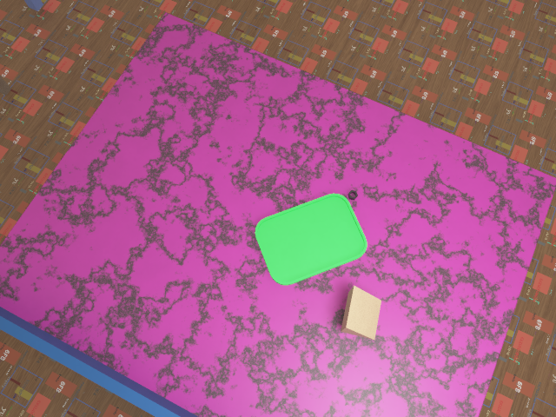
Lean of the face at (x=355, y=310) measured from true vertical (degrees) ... 41
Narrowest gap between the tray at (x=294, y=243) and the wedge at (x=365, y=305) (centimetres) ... 6.0
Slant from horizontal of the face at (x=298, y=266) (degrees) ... 0
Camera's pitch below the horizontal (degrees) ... 71
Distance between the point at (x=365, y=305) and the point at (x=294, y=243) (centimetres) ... 20.6
